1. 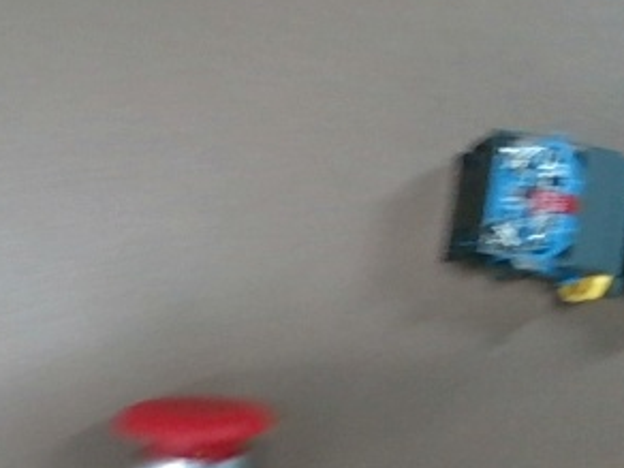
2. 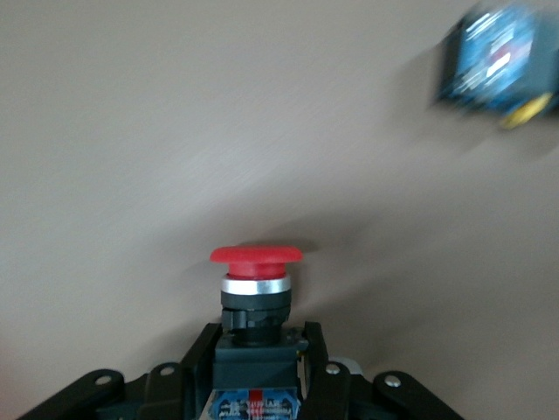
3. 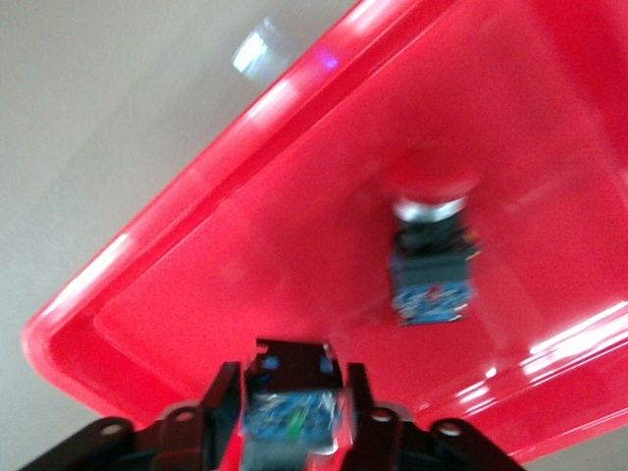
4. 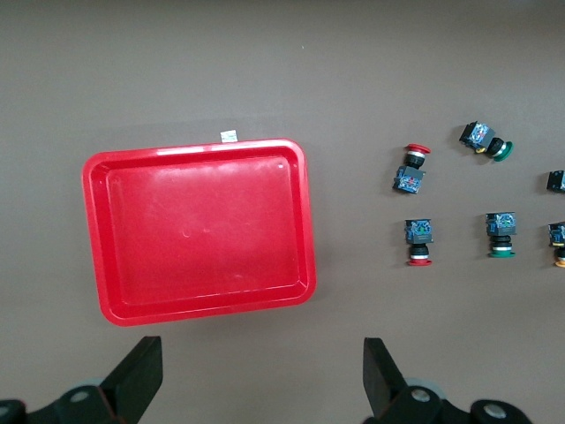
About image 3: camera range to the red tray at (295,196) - 188 mm
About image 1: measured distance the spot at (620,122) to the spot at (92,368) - 169 mm
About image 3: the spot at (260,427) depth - 164 mm
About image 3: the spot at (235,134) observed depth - 144 mm
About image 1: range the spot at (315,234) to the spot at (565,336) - 80 mm
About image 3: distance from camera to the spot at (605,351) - 231 mm
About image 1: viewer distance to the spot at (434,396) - 240 mm
